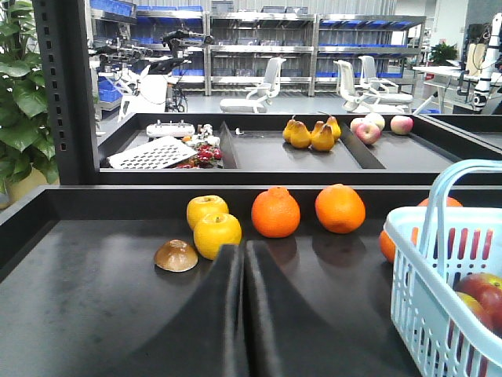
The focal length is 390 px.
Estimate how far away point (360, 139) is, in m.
1.340
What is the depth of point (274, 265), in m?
0.108
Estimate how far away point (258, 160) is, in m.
1.190
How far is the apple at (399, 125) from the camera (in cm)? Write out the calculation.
Physical span ≈ 7.7 cm
Edges: (391, 125), (412, 125)
Span in pixels = 412 − 391 = 21 px
Depth = focal length × physical span ÷ span in pixels = 390 × 7.7 ÷ 21 = 143.0 cm
